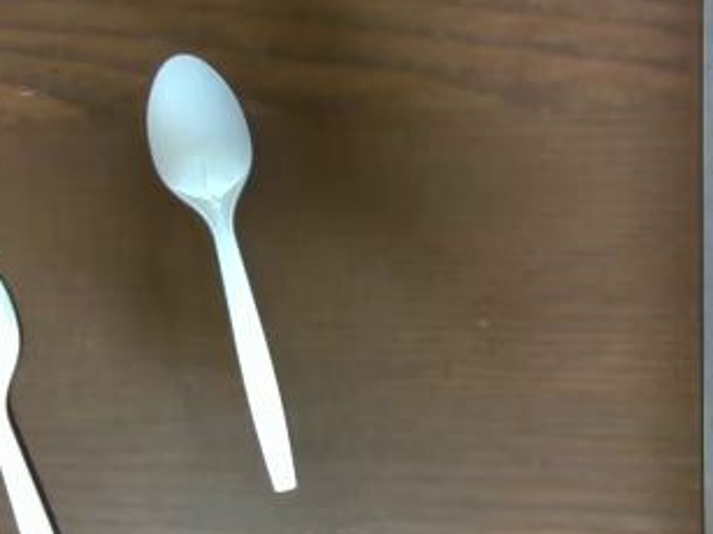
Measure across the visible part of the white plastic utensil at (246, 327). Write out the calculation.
True span: about 16.7 cm
Edges: (179, 57), (286, 487)
Apparent span = sqrt((286 - 179)^2 + (487 - 57)^2) = 443 px
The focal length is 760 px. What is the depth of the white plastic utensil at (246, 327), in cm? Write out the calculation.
Depth = focal length * true span / apparent span = 760 * 16.7 / 443 = 28.7 cm
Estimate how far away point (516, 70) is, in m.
0.285
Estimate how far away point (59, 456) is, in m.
0.279
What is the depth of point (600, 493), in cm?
27.5
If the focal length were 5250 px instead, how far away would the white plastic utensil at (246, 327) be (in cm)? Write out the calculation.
Depth = focal length * true span / apparent span = 5250 * 16.7 / 443 = 197.9 cm
